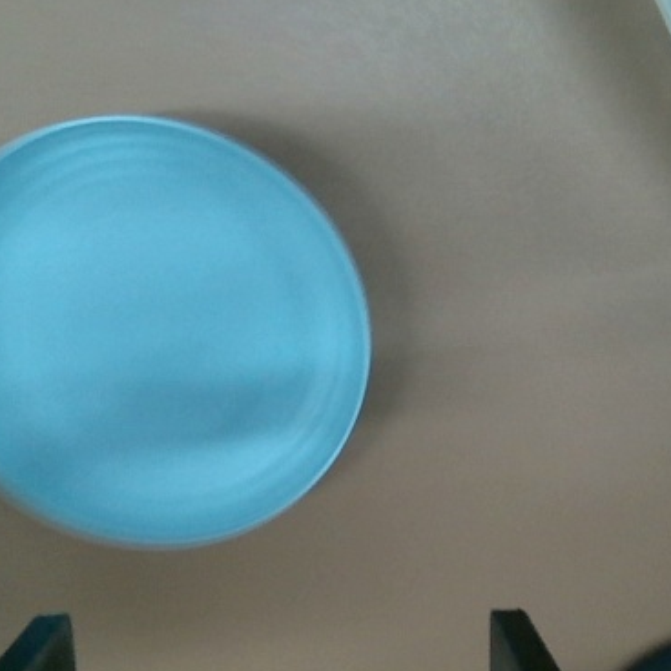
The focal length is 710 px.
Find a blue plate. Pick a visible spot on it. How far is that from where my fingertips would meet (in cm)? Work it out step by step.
Where the fingertips would meet: pixel (284, 620), depth ≈ 16.4 cm
Blue plate: pixel (144, 327), depth ≈ 32.9 cm
Forward = object depth - fingertip depth = 32.9 - 16.4 = 16.5 cm
Right of the fingertips ≈ -7.6 cm
Down from the fingertips ≈ -7.7 cm
Distance = √(forward² + right² + down²) = √(16.5² + (-7.6)² + (-7.7)²) = 19.7 cm
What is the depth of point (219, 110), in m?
0.296
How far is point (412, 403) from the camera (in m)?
0.346
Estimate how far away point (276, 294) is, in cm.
32.3
